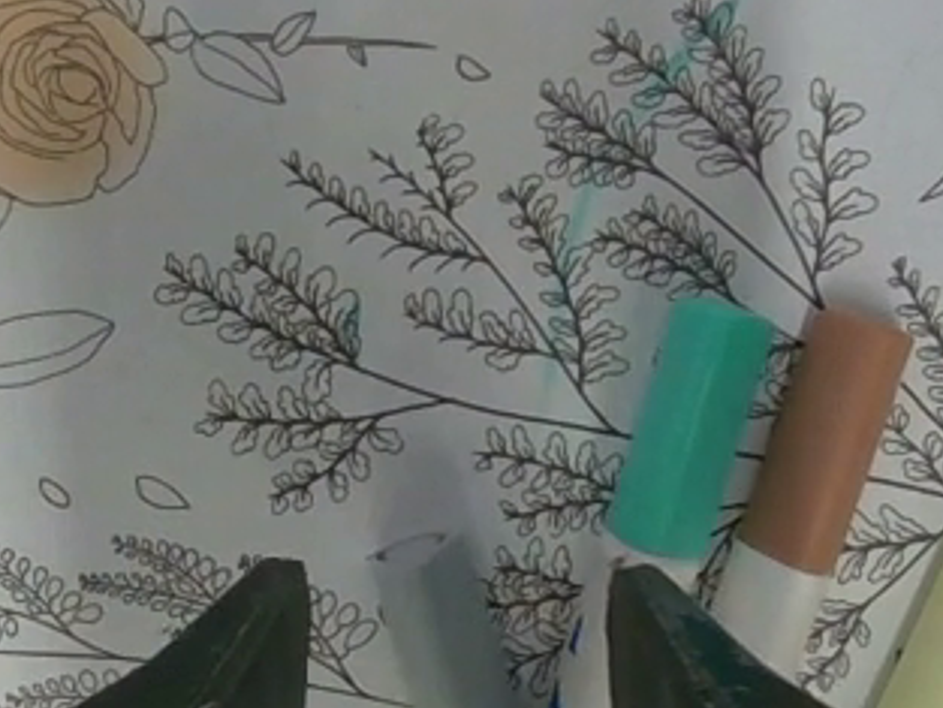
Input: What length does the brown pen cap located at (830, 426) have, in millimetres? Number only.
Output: 31
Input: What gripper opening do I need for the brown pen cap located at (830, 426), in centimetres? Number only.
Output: 1.3
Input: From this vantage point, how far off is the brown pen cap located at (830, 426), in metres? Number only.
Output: 0.154
